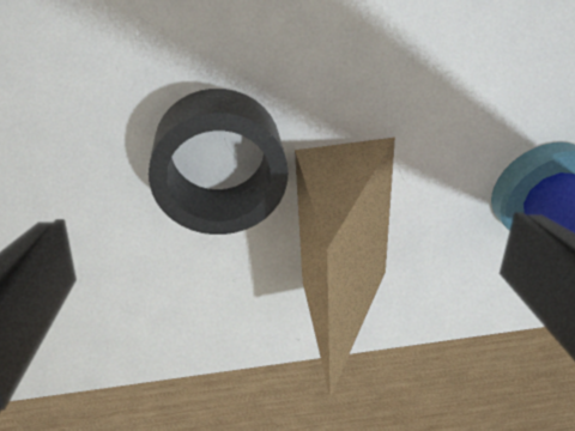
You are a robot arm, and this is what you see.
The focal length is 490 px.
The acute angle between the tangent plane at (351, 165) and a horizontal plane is 90°.
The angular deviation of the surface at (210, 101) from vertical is 0°.
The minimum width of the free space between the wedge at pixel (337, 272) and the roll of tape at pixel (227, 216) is 0.012 meters.
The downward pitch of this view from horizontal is 55°.
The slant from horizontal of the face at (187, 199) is 90°.
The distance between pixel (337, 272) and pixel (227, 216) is 0.104 meters.
